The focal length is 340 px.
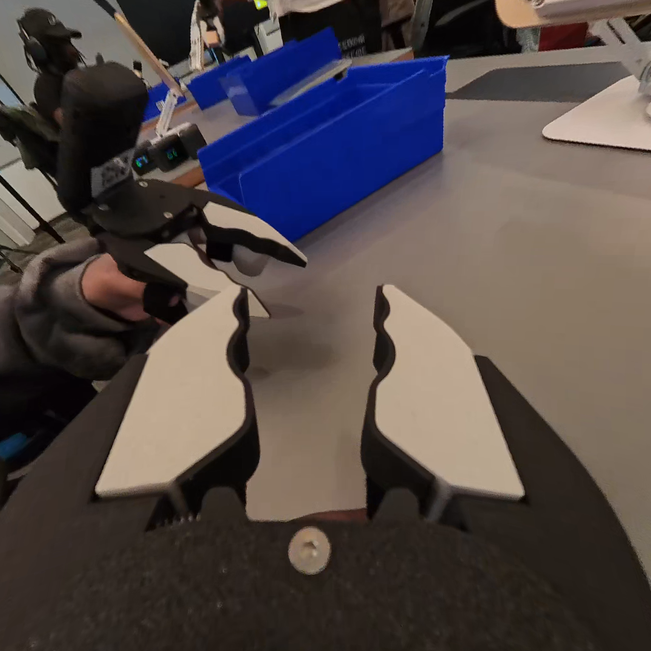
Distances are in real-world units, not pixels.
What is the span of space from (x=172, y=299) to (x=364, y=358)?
0.482 feet

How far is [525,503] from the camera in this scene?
0.062 metres

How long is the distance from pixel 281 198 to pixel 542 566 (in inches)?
14.77

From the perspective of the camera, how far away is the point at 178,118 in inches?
58.25

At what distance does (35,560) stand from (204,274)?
19.1cm

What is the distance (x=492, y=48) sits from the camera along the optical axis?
3.974 feet

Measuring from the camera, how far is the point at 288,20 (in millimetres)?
1099

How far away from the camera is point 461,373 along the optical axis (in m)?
0.087

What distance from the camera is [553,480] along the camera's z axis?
65mm

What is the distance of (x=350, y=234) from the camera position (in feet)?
1.277

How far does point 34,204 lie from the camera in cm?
377.0

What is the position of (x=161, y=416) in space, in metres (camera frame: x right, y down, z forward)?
(-0.036, 0.019, 0.073)

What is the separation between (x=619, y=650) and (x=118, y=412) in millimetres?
90

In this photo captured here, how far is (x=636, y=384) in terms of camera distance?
191mm

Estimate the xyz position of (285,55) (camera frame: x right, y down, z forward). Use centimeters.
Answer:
(-10.5, -68.5, 83.7)

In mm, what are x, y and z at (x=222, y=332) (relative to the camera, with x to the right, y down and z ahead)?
(-30, 2, 98)

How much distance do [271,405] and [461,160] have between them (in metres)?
0.374

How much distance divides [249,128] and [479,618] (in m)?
0.577
